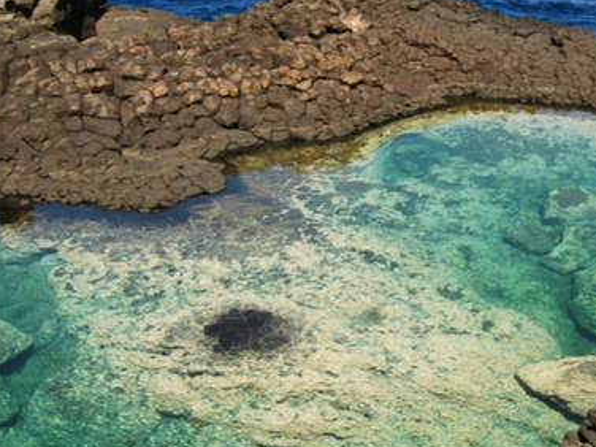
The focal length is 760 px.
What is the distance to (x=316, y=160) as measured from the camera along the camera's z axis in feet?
55.3

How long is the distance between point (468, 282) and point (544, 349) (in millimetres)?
1970

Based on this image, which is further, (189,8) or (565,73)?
(189,8)

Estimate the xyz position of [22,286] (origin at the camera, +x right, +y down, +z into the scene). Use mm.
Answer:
(-4294, 1002, 12922)

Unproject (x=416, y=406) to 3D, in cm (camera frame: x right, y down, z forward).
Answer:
(150, 233, 955)

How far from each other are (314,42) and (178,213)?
7207mm

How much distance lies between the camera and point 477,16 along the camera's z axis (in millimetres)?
24144

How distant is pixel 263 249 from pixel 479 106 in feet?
29.2

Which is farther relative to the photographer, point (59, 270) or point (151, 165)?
point (151, 165)

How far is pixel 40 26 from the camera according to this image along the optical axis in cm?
1984

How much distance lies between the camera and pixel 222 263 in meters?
13.0

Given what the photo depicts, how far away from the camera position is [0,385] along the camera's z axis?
1086 centimetres

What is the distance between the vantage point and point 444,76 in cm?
2029

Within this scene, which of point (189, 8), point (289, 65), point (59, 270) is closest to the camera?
point (59, 270)

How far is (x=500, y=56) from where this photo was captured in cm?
2073

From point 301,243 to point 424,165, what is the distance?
13.9 ft

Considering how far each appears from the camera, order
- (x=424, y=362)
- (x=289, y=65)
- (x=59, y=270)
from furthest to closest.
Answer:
(x=289, y=65) > (x=59, y=270) > (x=424, y=362)

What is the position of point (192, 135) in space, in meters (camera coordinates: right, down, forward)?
(-2.25, -1.93, 17.34)

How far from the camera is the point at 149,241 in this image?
13.9 metres

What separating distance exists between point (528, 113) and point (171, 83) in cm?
880

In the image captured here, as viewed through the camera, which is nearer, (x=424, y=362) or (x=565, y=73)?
(x=424, y=362)

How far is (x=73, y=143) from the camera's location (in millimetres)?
16747

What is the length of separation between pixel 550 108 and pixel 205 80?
28.8 ft
